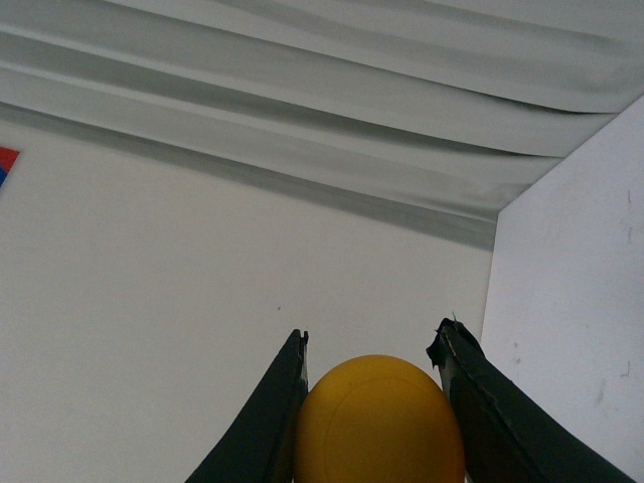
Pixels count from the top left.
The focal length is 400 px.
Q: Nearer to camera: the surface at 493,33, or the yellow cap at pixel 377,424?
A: That's the yellow cap at pixel 377,424.
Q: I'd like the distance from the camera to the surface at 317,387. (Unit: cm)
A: It's roughly 8.5 cm from the lens.
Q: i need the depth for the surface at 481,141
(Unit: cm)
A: The camera is 61.1 cm from the surface at 481,141.
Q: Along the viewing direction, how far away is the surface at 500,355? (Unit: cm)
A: I'd estimate 71.1 cm.
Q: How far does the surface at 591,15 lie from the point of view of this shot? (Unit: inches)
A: 15.1 in from the camera.
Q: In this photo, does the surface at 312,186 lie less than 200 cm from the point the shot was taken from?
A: yes
